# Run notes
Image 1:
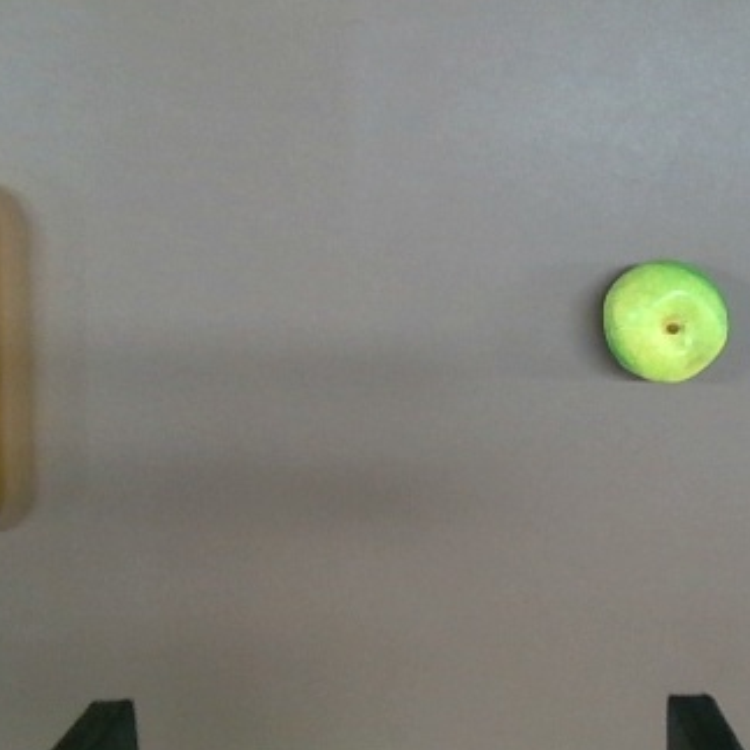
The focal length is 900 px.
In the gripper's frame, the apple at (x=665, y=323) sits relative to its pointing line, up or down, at 52 millimeters up.
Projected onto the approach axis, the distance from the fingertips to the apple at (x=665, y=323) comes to 423 millimeters.
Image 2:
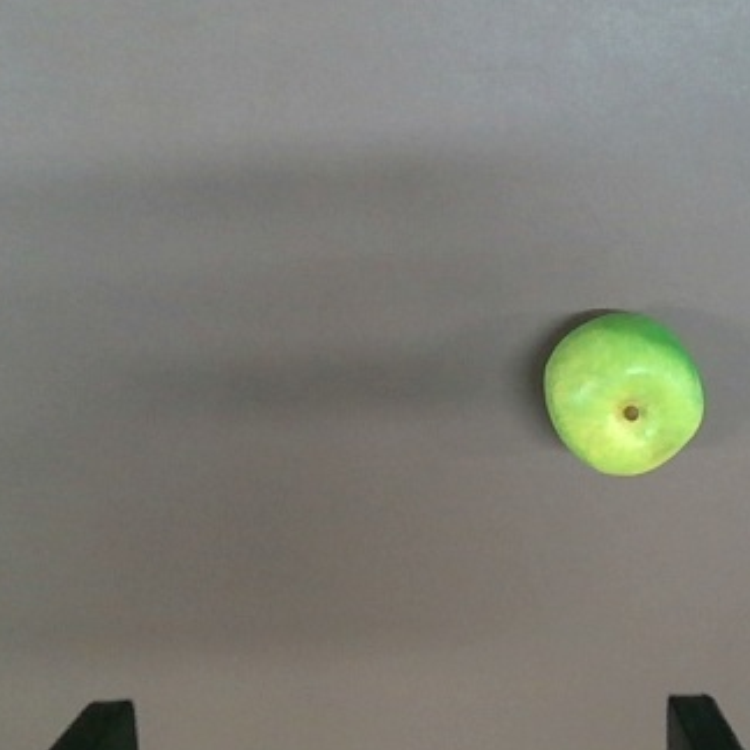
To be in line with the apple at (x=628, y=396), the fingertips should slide 95 millimeters to the right.
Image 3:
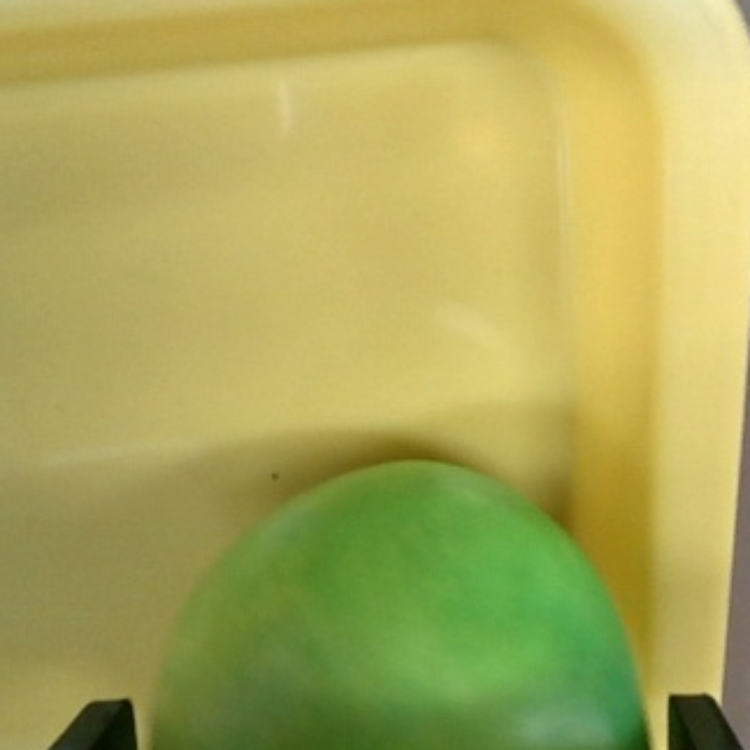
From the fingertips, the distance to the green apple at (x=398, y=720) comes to 44 millimeters.
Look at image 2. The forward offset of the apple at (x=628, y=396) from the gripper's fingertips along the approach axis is 283 millimeters.
